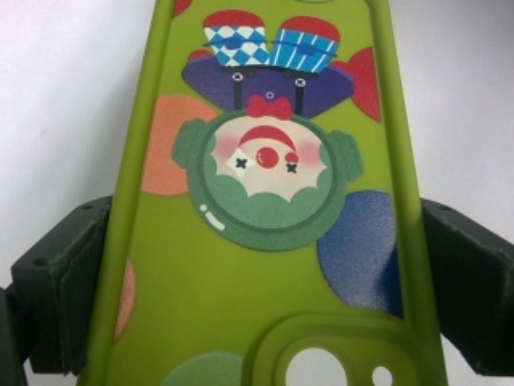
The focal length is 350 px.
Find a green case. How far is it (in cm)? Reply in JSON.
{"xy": [264, 282], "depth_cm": 7.0}
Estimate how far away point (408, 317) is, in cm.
6.7
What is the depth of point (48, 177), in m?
0.160
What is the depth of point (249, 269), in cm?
7.1
